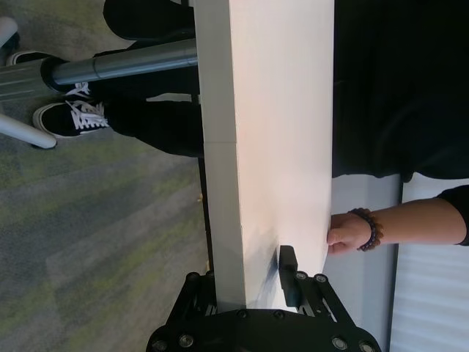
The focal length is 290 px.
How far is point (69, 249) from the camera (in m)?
0.91
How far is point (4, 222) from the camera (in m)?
0.74
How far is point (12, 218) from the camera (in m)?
0.76
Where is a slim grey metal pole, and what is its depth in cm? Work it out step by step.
Pixel: (178, 54)
Opposite edges: (122, 52), (126, 75)
Apparent size = sqrt((126 - 122)^2 + (75 - 52)^2) = 23 px
Real size ≈ 2.7 cm
Distance from the camera = focal length * real size / apparent size = 290 * 2.7 / 23 = 34.0 cm
